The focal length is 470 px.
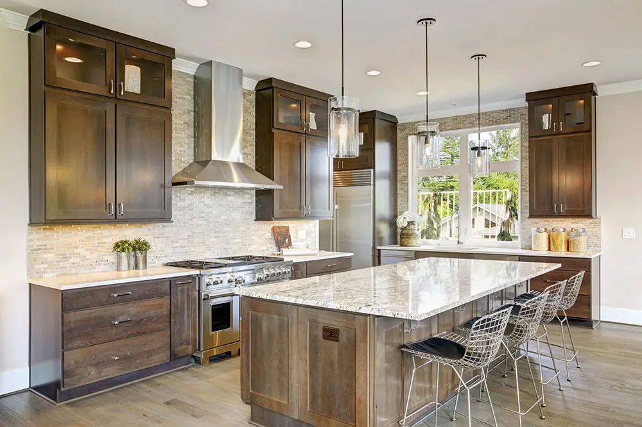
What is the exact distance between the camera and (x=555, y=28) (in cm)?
390

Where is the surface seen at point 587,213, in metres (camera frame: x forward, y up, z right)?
(5.69, 0.00, 3.23)

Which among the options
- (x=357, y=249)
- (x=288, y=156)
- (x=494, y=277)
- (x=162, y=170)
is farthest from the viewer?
(x=357, y=249)

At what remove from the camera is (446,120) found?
712 cm

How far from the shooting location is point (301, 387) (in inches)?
107

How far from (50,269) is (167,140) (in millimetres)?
1457

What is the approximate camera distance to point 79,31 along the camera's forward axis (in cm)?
371

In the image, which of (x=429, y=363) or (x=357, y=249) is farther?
(x=357, y=249)

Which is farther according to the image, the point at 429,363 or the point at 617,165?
the point at 617,165

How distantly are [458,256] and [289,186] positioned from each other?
101 inches

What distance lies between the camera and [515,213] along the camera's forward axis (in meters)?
6.56

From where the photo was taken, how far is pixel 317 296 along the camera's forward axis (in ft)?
8.78

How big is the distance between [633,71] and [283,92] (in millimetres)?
3900

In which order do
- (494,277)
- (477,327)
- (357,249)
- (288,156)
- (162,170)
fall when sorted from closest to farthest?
(477,327)
(494,277)
(162,170)
(288,156)
(357,249)

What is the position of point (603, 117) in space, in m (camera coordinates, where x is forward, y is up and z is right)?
(5.85, 1.20, 3.51)

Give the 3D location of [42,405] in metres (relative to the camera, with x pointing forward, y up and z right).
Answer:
(3.31, -1.35, -1.96)

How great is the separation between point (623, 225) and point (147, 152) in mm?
5501

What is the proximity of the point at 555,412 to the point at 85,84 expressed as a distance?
421 cm

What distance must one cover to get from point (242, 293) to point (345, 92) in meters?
3.71

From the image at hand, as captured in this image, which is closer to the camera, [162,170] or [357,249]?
[162,170]

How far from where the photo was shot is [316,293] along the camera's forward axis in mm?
2783

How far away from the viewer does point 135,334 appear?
3.70 metres

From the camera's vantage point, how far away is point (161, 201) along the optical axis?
4250mm
